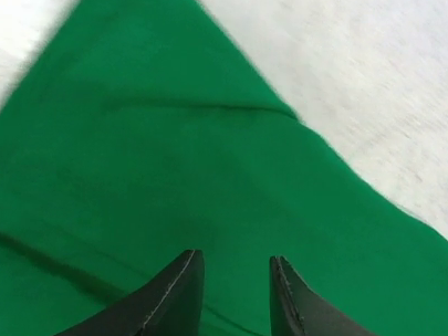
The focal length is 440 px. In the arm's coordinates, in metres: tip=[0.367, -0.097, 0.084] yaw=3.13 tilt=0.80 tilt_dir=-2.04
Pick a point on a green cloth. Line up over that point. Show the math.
Green cloth: at (142, 147)
Spot straight below the gripper: (182, 225)
Offset right in the image ~ -0.017 m
Offset up in the image ~ 0.038 m
Image right, in the arm's axes = (cos(yaw), sin(yaw)) = (cos(3.13), sin(3.13)) = (-1.000, 0.012)
Image up, in the arm's axes = (-sin(yaw), cos(yaw)) = (-0.012, -1.000)
Move = offset right * image right + offset up * image up = -0.017 * (-1.000, 0.012) + 0.038 * (-0.012, -1.000) = (0.017, -0.038) m
Target = tip + move = (0.367, -0.097) + (0.017, -0.038) = (0.384, -0.135) m
Distance to move = sqrt(0.017**2 + (-0.038)**2) = 0.042 m
Lined up before moving (within 0.02 m)? 0.042 >= 0.02, so no
